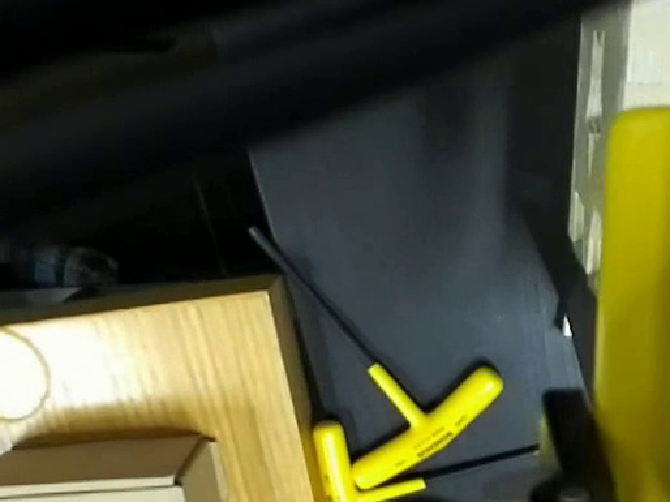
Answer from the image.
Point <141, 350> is 0.026 m above the table.
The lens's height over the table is 0.388 m.
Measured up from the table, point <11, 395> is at 0.026 m.
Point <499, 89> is 0.000 m above the table.
